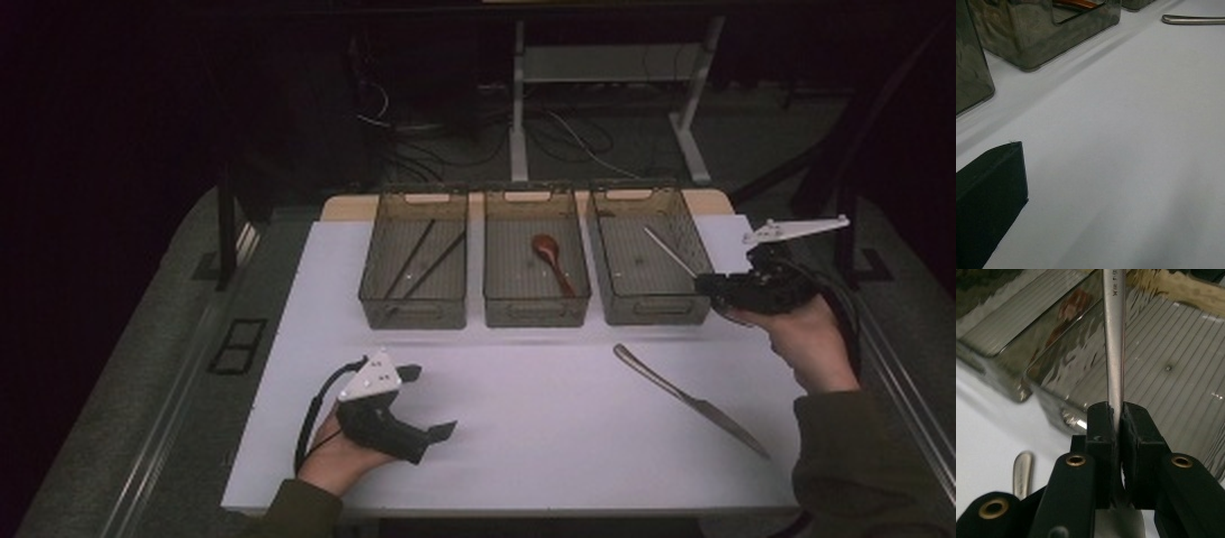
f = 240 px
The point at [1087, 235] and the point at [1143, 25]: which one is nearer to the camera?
the point at [1087, 235]
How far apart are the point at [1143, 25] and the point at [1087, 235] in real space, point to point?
261 mm
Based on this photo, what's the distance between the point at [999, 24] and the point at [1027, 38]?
25 mm
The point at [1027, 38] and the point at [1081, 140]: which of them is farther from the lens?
the point at [1027, 38]
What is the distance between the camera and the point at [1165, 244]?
128 mm
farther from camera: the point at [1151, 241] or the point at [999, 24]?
the point at [999, 24]
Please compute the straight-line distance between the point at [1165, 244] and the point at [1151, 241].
7 mm
